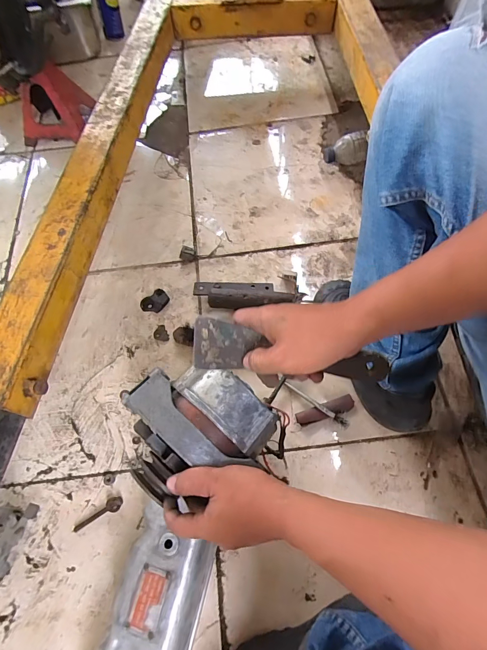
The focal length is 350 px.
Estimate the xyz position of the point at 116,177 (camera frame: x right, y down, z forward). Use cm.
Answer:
(-24.8, -28.6, 67.6)

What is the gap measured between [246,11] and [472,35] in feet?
2.55

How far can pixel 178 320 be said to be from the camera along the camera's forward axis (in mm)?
681

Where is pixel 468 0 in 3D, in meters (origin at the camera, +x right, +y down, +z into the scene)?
(0.345, -0.499, 0.533)

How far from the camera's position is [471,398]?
59.0cm

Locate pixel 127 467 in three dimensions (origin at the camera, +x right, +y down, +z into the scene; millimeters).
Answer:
(-188, 232, 565)

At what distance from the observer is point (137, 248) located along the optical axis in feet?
2.46

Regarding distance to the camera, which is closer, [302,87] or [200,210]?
[200,210]

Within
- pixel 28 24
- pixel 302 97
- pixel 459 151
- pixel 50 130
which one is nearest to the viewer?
pixel 459 151

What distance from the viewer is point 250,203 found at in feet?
2.63

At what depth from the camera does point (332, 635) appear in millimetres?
379

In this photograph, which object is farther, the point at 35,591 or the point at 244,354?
the point at 35,591

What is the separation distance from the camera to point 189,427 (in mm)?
367

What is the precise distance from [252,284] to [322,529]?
49.6 cm

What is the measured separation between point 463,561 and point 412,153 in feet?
1.04

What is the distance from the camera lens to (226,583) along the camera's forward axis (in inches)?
19.66

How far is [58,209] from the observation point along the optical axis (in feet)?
1.91

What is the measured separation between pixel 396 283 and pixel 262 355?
0.429 ft

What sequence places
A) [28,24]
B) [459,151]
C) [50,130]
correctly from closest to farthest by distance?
[459,151]
[28,24]
[50,130]

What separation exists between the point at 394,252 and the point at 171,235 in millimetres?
505

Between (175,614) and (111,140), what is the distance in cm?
75.0

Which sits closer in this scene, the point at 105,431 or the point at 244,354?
the point at 244,354

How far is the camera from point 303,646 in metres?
0.40
